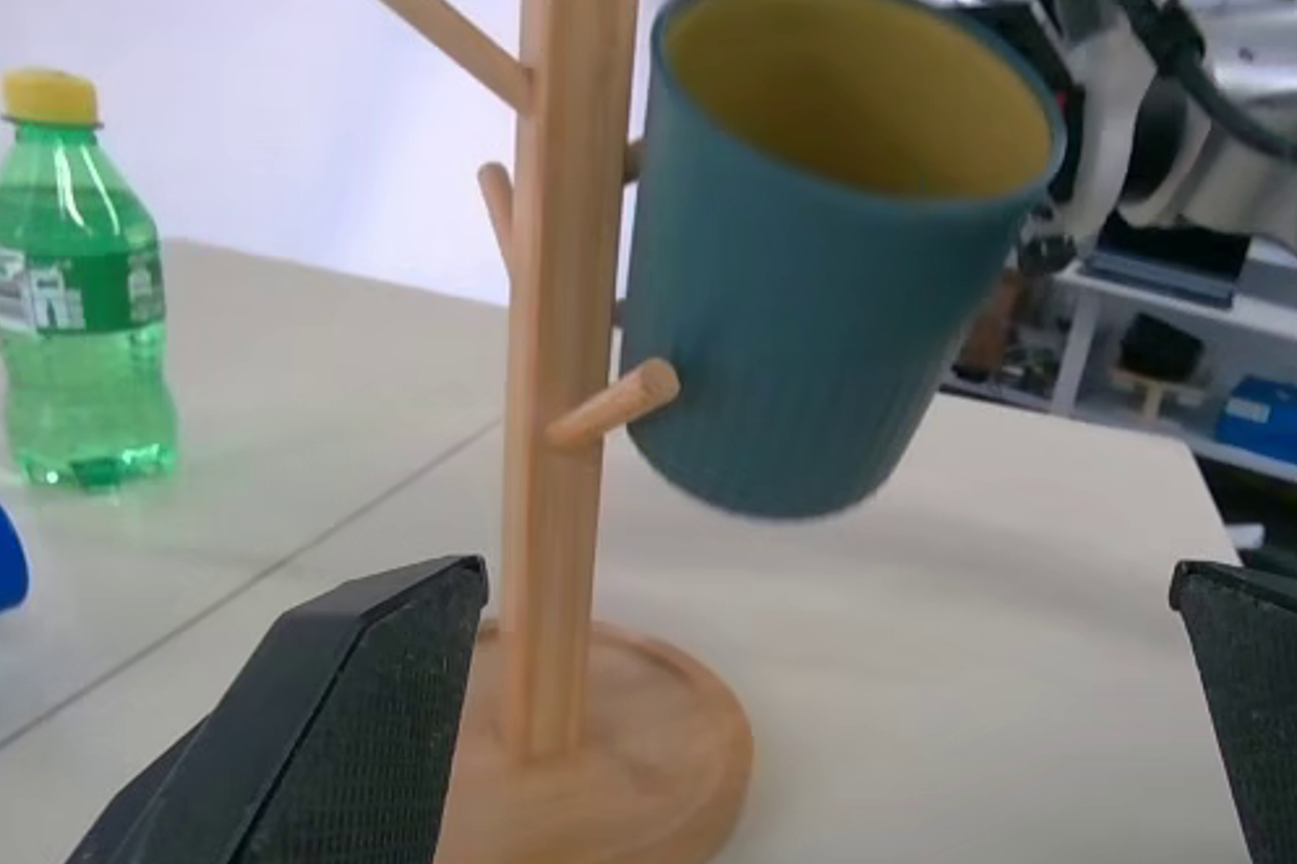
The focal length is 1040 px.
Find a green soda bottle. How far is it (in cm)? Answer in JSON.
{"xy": [71, 288], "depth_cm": 39.6}
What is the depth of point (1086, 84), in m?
0.285
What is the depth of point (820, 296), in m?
0.202
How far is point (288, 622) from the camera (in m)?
0.077
